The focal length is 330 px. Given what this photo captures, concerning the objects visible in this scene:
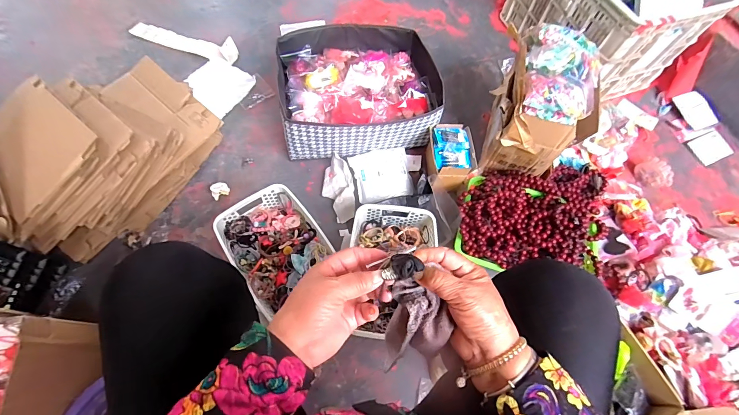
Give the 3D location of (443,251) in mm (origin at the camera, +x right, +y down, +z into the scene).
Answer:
(76, 46, 343)

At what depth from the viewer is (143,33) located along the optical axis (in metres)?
1.14

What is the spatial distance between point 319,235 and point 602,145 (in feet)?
2.92

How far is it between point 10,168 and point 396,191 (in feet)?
2.75

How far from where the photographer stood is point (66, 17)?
1.16 metres

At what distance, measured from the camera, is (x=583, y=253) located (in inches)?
31.18

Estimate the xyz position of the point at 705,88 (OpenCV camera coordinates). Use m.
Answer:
(1.102, -0.392, 1.095)

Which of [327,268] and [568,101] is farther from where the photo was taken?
[568,101]

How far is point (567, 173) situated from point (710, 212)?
476 mm

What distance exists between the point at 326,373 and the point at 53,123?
859 mm

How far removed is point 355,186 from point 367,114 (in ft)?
0.63

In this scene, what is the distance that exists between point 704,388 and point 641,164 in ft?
1.96

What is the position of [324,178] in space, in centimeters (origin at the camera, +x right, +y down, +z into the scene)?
(-12.6, -8.2, 93.4)

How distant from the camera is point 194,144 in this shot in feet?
2.90

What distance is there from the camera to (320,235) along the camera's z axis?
76.9 centimetres

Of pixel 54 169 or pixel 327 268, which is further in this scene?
pixel 54 169

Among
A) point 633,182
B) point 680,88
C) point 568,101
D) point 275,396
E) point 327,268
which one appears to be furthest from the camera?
point 680,88

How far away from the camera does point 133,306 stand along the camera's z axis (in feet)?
1.18

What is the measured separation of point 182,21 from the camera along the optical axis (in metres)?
1.19

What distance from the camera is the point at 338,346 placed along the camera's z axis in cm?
31.4

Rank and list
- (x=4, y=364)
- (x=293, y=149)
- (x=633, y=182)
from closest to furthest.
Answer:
(x=4, y=364), (x=293, y=149), (x=633, y=182)

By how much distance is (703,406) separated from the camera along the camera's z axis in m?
0.67
